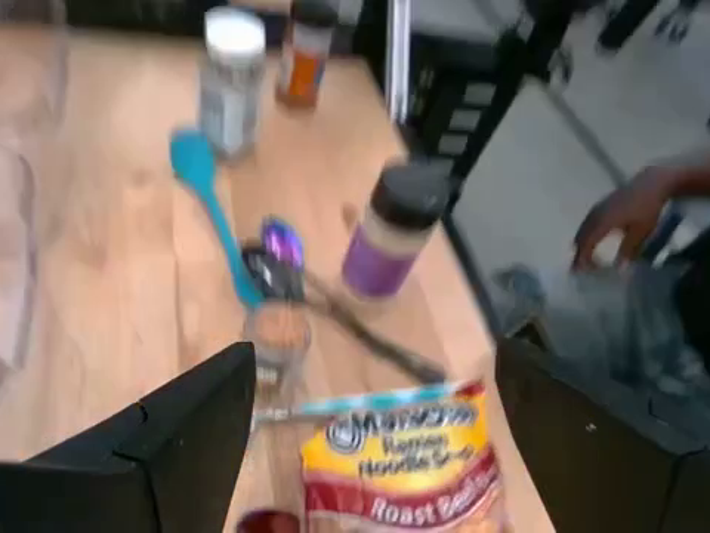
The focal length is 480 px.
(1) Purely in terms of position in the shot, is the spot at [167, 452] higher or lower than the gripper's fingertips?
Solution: Lower.
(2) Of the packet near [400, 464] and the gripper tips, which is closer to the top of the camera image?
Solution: The gripper tips.
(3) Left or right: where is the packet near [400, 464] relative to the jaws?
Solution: Right!
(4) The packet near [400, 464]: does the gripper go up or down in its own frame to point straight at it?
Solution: Down.
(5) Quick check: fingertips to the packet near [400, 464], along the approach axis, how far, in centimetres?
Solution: 10cm.
